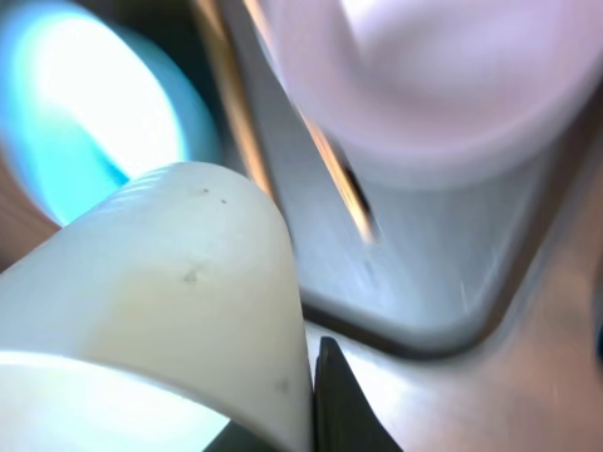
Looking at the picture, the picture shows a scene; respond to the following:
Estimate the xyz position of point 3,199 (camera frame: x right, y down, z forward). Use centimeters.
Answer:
(-25.9, -2.4, 35.0)

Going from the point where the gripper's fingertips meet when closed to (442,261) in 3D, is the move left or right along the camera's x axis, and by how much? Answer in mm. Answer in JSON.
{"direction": "right", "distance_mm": 73}

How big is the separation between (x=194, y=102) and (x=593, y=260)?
21.3cm

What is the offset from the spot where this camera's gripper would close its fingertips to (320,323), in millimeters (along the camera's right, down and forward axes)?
(12, 25, 155)

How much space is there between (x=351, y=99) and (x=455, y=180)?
0.065m

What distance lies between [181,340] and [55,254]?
1.34 inches

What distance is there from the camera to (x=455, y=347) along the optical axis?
220 mm

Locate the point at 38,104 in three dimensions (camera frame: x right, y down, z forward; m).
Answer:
(-0.153, -0.071, 0.235)

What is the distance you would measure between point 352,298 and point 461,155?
99 mm

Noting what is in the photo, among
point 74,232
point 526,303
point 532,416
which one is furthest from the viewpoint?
point 532,416

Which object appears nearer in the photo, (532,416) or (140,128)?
(532,416)

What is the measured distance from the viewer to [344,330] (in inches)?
9.64

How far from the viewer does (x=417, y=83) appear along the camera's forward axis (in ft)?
0.626

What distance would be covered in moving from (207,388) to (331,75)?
0.584 feet

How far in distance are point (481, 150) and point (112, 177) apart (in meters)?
0.230

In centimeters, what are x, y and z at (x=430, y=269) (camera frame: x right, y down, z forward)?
(6.7, 2.3, 21.3)

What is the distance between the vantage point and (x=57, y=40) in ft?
0.686

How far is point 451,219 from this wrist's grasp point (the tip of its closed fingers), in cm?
13.6

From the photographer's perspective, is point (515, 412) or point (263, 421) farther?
point (515, 412)

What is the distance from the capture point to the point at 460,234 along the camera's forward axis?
0.202 metres

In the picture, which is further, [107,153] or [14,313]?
[107,153]

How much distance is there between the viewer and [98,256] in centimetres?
7.6

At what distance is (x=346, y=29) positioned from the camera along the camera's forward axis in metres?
0.196

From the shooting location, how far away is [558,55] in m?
0.166

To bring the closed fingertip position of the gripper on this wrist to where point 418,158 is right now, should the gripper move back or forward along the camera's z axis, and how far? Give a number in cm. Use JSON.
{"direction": "forward", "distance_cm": 10.5}

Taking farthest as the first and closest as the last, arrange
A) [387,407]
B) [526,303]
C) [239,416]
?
1. [387,407]
2. [526,303]
3. [239,416]

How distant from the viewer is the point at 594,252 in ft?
0.601
